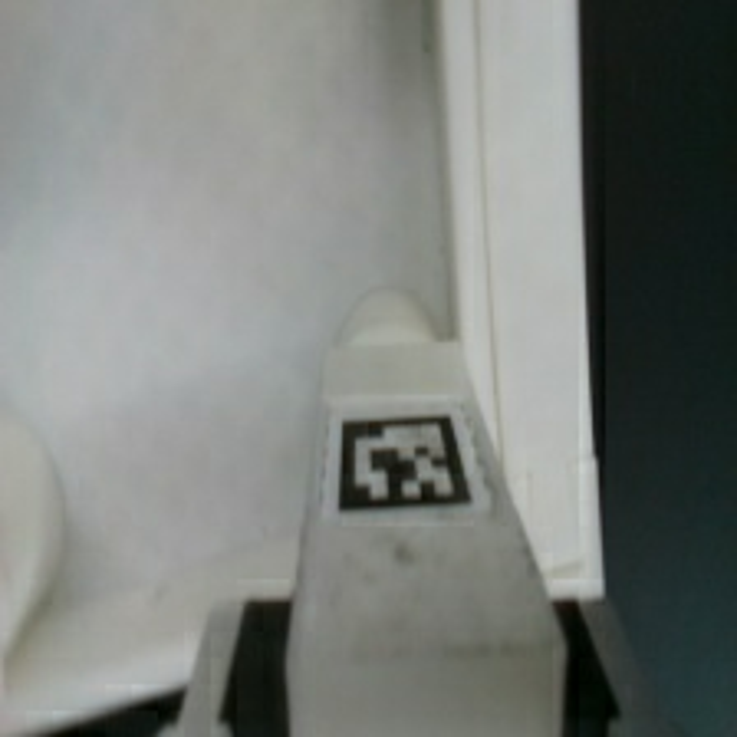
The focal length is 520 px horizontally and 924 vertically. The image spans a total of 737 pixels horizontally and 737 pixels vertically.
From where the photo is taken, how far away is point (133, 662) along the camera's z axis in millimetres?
132

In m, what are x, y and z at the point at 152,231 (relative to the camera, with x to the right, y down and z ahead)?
(-0.060, -0.020, 0.142)

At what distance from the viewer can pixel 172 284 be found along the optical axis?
144 millimetres

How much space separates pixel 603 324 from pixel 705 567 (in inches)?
2.12

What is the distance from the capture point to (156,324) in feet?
0.478

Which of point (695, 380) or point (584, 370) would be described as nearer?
point (584, 370)

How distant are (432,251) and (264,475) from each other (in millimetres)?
61

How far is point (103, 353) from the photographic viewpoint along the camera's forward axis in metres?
0.147

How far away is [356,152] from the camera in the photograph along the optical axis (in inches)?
5.44

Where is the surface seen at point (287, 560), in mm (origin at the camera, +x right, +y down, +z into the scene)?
(-24, 31, 144)

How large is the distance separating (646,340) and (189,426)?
0.130m

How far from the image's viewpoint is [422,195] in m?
0.139

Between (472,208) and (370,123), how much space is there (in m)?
0.036

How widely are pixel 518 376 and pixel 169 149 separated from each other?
0.314ft

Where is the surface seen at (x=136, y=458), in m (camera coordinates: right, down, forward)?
(-0.069, 0.016, 0.152)

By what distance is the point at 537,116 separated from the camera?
0.363 ft

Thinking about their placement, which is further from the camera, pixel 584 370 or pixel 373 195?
pixel 373 195

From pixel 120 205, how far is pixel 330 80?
6.0 centimetres

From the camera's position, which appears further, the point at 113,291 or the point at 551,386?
the point at 113,291

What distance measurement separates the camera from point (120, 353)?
147 millimetres

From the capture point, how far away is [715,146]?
13.8cm
